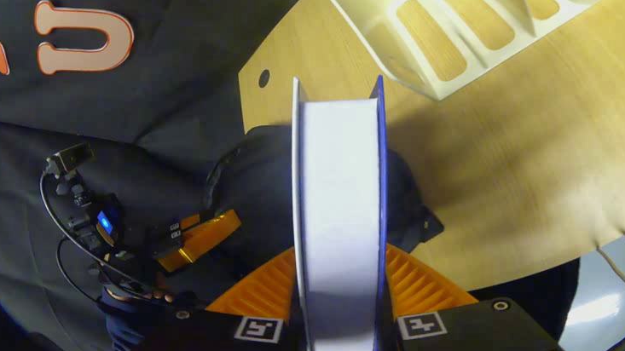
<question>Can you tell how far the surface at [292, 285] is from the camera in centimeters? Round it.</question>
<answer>11 centimetres</answer>
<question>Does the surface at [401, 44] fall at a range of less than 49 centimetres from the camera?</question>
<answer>yes</answer>
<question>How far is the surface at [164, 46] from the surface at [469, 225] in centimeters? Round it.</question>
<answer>80 centimetres</answer>
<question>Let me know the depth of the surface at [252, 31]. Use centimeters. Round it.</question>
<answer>65 centimetres</answer>
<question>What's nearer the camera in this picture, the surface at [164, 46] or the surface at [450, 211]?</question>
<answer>the surface at [450, 211]</answer>
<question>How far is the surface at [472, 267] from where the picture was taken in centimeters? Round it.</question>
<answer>31 centimetres</answer>
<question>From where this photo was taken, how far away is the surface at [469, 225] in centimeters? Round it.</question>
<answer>31 centimetres</answer>
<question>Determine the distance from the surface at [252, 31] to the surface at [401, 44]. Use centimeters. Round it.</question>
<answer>50 centimetres</answer>
